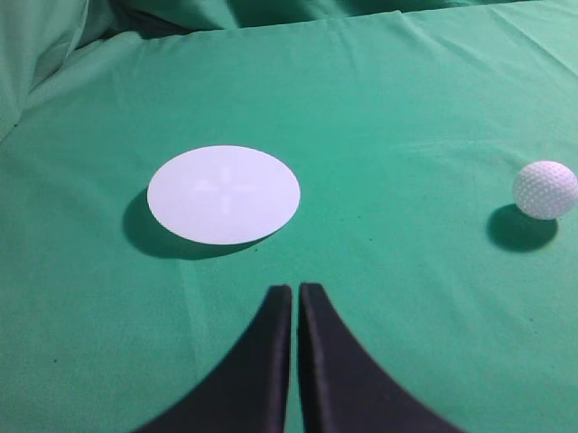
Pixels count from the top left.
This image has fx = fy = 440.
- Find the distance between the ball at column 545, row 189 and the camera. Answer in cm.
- 29 cm
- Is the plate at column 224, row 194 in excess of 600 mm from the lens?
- no
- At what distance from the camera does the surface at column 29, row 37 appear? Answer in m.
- 0.49 m
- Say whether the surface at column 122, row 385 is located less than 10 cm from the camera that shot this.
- no
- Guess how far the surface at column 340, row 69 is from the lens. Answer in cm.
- 53 cm
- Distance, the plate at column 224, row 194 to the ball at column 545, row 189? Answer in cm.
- 22 cm
